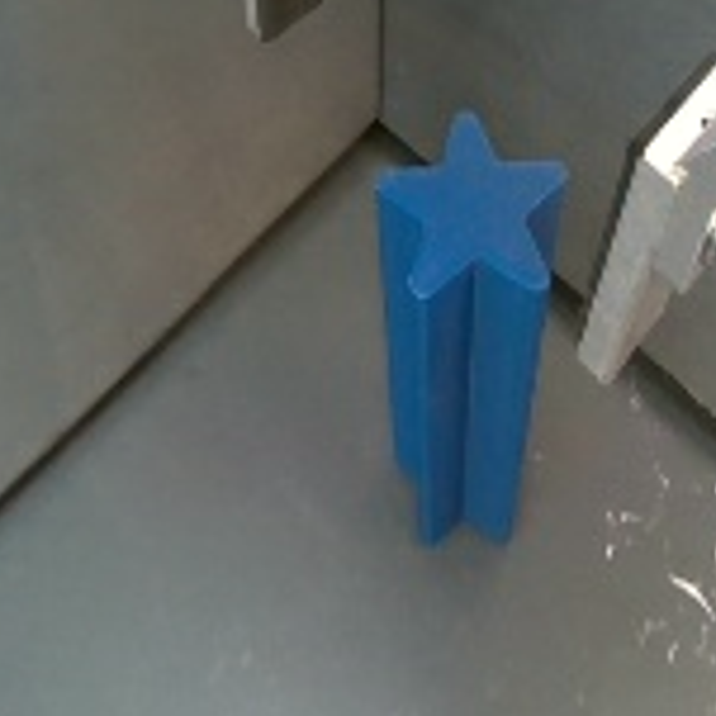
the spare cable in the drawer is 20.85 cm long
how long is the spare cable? the spare cable is 20.85 cm long.
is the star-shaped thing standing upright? yes, it's upright
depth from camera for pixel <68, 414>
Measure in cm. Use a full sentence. The estimated depth of pixel <68, 414> from the camera is 25.8 cm.
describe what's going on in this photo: a tall blue piece with a star-shaped top stands on a grey floor near a corner where two grey walls meet. part of a pale, angular object shows at the right edge, and there are some whitish scuffs on the floor below it. a small piece of something also pokes in at the top edge.
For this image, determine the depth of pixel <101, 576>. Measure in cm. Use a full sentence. In this image, the depth of pixel <101, 576> is roughly 24.4 cm.
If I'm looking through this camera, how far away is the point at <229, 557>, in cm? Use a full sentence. From the look of it, the point at <229, 557> is 24.3 cm from the camera.
